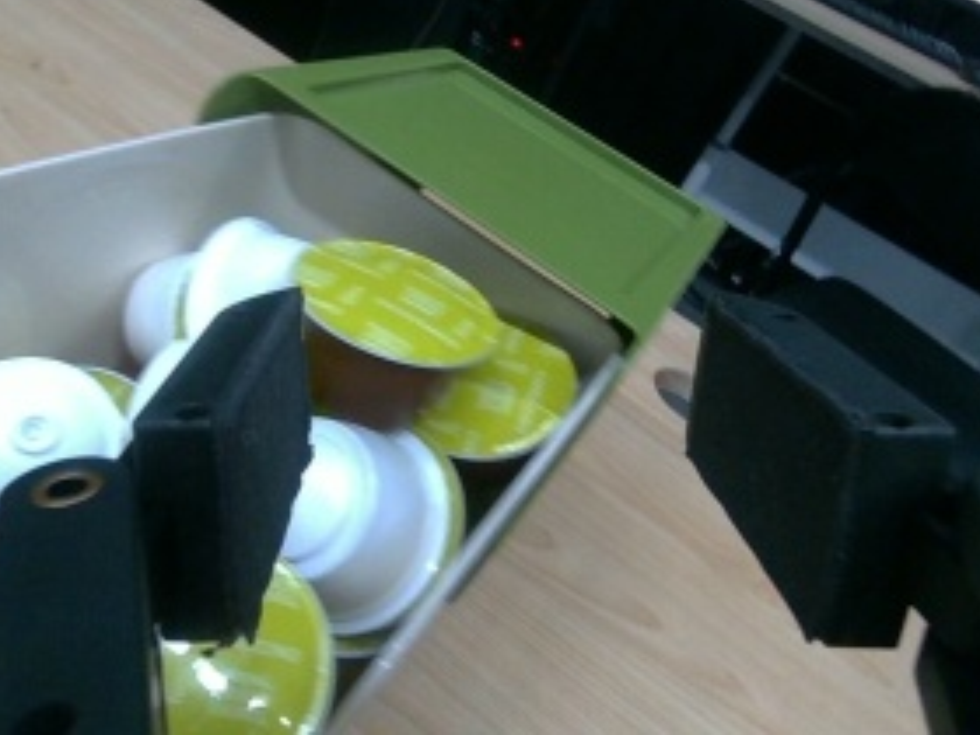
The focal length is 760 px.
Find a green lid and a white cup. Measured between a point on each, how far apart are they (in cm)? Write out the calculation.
Green lid: at (568, 201), depth ≈ 25.0 cm
White cup: at (22, 411), depth ≈ 15.8 cm
Gap across the image ≈ 14.4 cm
Depth gap = 25.0 - 15.8 = 9.2 cm
Distance = √(gap across the image² + depth gap²) = √(14.4² + 9.2²) = 17.1 cm
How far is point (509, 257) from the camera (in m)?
0.216
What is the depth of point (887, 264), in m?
1.584
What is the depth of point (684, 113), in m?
1.699
